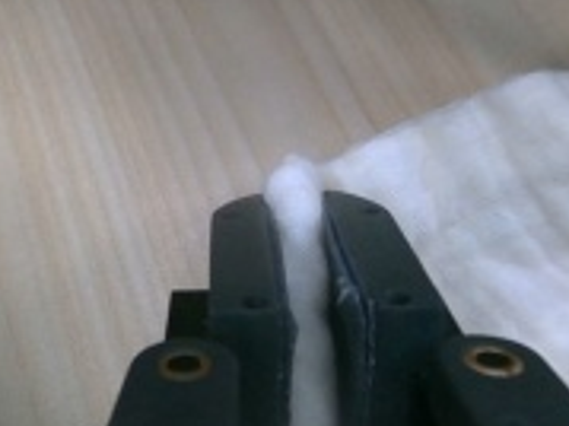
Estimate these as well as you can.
Prompt: what is distance between the spot at (74,17) and the spot at (201,33)
A. 14 millimeters
B. 29 millimeters
C. 7 millimeters
Response: B.

Prompt: Depth of the spot at (449,348) from the viewer?
A. 135 millimeters
B. 71 millimeters
C. 20 millimeters
D. 38 millimeters
Response: B.

Prompt: distance from camera to the spot at (74,17)?
A. 95 millimeters
B. 39 millimeters
C. 61 millimeters
D. 149 millimeters
Response: D.

Prompt: Straight-line distance, the spot at (548,119) to the spot at (52,332)?
A. 45 millimeters
B. 21 millimeters
C. 98 millimeters
Response: C.

Prompt: Figure out whether the spot at (475,408) or the spot at (52,332) is nearer the camera.
A. the spot at (52,332)
B. the spot at (475,408)
Response: B.

